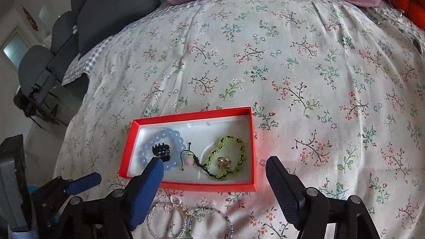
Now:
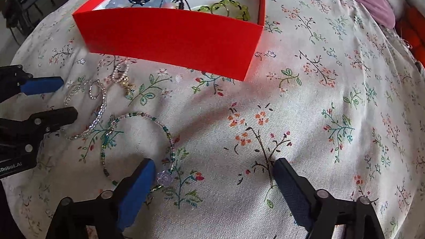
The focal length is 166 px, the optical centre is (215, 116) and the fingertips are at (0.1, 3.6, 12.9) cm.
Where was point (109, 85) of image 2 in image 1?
[172, 210]
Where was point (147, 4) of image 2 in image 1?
[172, 161]
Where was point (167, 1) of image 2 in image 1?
[185, 157]
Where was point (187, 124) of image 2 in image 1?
[228, 228]
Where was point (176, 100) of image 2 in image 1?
[218, 216]
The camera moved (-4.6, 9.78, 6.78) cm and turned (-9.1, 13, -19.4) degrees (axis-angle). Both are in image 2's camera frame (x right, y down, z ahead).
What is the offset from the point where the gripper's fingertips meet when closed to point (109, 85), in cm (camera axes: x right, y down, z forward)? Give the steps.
Match in image 1: (172, 210)
Lens distortion: too large to triangulate
Estimated depth ~ 12.7 cm
Right of the camera ~ -9.6 cm
Down from the camera ~ -2.8 cm
Offset = (right, down, depth) - fingertips = (-9.6, -2.8, 12.7) - (0.1, 3.6, 12.9) = (-9.7, -6.4, -0.2) cm
Is that point where the fingertips would close? no
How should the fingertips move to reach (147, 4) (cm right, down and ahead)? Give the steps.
Match in image 1: (172, 161)
Lens distortion: too large to triangulate
Estimated depth ~ 11.9 cm
Right of the camera ~ -6.3 cm
Down from the camera ~ -10.3 cm
Offset = (right, down, depth) - fingertips = (-6.3, -10.3, 11.9) - (0.1, 3.6, 12.9) = (-6.4, -13.9, -1.0) cm
Is that point where the fingertips would close? no
